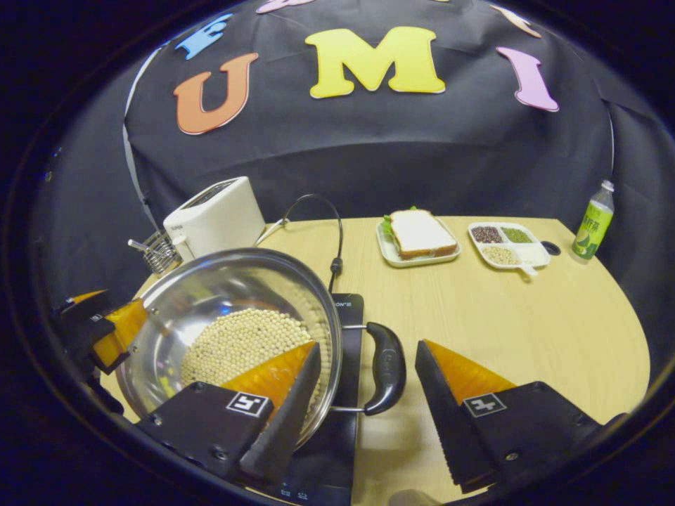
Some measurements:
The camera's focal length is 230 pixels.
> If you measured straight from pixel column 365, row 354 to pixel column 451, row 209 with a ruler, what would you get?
about 21.6 in
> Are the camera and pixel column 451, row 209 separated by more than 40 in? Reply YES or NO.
NO
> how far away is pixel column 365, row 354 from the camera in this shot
about 9.4 in
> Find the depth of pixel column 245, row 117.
about 18.3 in
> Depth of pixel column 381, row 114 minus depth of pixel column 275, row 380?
about 14.5 in
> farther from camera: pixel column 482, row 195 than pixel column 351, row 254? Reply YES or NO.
YES
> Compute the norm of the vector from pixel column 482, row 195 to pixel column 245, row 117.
about 28.3 in
